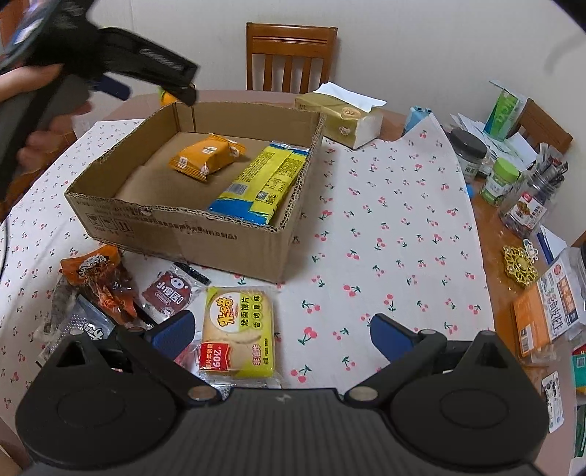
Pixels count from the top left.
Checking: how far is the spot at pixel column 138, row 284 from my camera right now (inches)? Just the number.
10.0
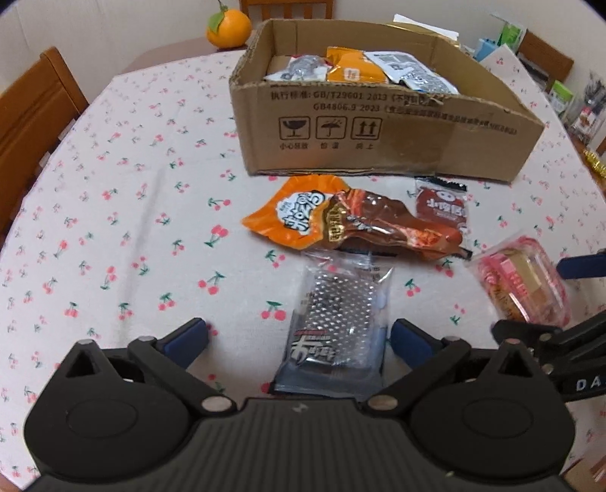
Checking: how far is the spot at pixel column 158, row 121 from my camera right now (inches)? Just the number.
10.3
